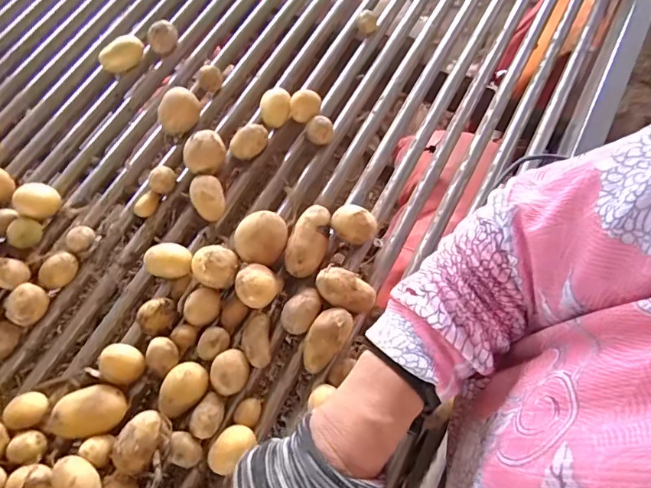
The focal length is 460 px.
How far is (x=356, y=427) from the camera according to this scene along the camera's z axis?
0.282m

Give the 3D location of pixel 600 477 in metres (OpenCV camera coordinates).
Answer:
(0.110, 0.094, 0.190)

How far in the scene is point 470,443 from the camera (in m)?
0.305

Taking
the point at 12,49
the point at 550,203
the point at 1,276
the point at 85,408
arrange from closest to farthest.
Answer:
the point at 550,203 < the point at 85,408 < the point at 1,276 < the point at 12,49

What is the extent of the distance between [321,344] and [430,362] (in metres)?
0.158

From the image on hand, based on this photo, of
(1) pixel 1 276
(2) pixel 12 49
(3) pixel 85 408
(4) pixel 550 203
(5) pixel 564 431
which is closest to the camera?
(5) pixel 564 431

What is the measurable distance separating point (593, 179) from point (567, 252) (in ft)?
0.132

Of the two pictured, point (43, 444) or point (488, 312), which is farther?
point (43, 444)

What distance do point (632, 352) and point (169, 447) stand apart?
1.171 feet

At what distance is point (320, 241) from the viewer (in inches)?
18.61

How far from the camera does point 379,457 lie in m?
0.282

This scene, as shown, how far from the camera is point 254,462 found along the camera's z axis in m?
0.302

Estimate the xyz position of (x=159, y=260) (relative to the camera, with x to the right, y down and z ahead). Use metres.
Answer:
(-0.168, 0.017, 0.462)

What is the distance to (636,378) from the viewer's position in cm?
19.9

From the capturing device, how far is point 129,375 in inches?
16.68

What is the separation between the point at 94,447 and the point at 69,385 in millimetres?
75

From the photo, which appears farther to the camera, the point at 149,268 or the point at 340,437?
the point at 149,268

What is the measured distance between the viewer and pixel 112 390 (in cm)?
41.9

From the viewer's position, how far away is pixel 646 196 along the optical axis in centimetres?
21.1

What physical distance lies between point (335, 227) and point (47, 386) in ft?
1.059

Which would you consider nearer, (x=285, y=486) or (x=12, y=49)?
(x=285, y=486)

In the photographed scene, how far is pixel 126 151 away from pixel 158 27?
6.53 inches

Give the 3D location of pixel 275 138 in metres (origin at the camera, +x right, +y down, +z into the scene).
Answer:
(-0.060, -0.125, 0.550)
